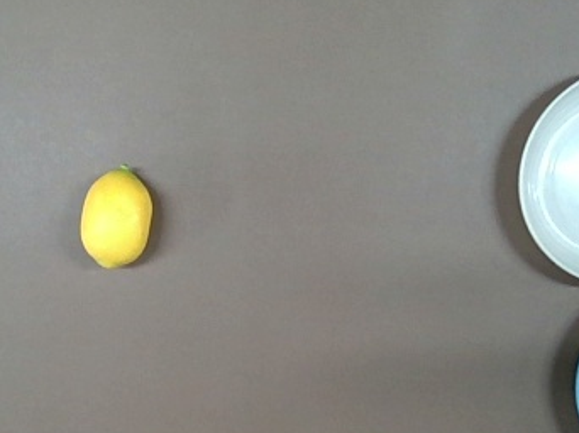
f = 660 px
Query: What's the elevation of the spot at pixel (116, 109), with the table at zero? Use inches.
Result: Its height is 0.0 inches.
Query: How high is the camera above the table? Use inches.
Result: The camera is at 24.7 inches.
